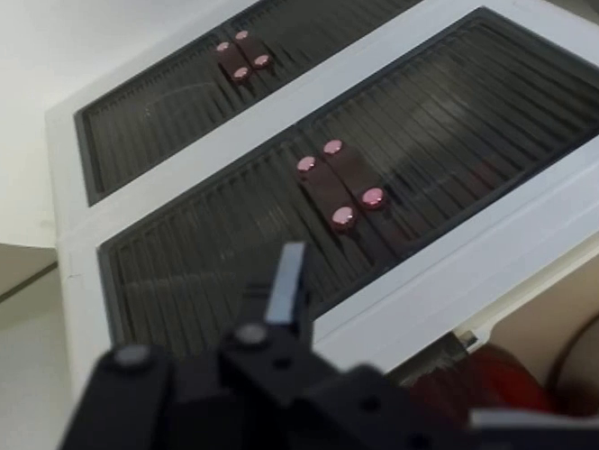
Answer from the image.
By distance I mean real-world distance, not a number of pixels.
### What's the distance between point (x=485, y=117) and point (x=147, y=419)?
Approximately 0.418 m

### Which is the far one, point (x=207, y=432) or point (x=322, y=182)?
Point (x=322, y=182)

### Estimate depth: point (x=485, y=117).
Approximately 0.470 m

### please estimate depth for point (x=381, y=445)
Approximately 0.085 m

